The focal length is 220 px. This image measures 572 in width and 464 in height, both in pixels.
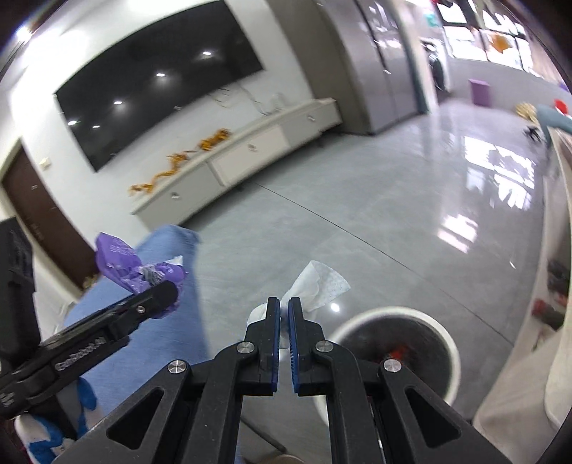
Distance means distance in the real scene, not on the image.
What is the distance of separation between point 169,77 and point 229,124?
0.635 m

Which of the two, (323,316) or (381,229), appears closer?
(323,316)

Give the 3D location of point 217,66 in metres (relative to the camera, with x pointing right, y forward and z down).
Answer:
(-0.481, 1.157, -1.358)

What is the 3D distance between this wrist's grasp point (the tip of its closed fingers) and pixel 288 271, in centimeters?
73.1

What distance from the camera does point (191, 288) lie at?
335mm

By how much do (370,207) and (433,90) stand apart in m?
2.015

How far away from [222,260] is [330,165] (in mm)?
927

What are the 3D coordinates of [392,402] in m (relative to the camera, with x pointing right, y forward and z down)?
(0.034, 0.049, 0.047)

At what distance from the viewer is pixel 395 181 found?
1.007m

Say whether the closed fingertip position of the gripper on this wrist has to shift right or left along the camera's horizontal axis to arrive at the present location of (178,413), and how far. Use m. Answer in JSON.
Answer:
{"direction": "left", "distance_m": 0.034}

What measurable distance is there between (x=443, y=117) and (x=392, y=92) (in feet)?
2.180

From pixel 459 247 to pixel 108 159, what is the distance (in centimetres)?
203.5

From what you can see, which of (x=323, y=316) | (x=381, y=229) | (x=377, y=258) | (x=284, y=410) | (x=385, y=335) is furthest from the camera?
(x=381, y=229)

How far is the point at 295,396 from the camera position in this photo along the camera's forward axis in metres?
0.506

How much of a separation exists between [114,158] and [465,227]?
210.0 centimetres

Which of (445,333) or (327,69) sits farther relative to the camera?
(327,69)

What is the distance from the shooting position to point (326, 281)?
0.166 meters

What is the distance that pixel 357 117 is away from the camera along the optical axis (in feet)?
4.805

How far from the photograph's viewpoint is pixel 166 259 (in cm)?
35.6

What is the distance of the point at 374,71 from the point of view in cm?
117.9

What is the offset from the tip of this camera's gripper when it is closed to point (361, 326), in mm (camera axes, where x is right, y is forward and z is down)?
(134, 213, 96)

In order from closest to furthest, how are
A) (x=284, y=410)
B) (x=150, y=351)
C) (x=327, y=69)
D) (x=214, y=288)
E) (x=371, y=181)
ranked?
(x=150, y=351) < (x=284, y=410) < (x=214, y=288) < (x=371, y=181) < (x=327, y=69)

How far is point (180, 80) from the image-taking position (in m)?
1.097

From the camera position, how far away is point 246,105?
1474 mm

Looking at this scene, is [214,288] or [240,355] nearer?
[240,355]

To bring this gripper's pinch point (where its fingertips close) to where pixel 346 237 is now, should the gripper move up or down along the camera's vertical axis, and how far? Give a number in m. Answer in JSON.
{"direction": "up", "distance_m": 0.081}

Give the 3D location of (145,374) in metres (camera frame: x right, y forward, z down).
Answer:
(-0.161, 0.191, 0.149)
